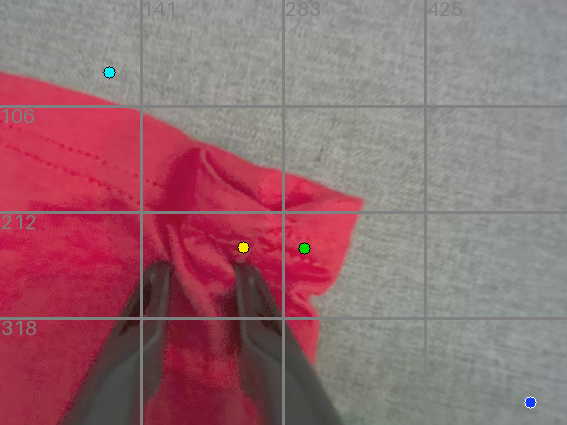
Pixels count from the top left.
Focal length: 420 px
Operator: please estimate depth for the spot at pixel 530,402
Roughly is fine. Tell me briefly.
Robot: About 10 cm from the camera.
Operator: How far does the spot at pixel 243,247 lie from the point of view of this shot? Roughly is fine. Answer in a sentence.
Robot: The depth is 9 cm.
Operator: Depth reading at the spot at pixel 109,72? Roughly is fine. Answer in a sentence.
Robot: Its depth is about 10 cm.
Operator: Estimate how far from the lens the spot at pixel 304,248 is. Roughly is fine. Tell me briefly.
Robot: Looks like 10 cm.
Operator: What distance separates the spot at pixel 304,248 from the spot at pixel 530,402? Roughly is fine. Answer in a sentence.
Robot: I get 6 cm.
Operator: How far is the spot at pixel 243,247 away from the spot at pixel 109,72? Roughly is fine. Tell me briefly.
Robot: Somewhere around 5 cm.
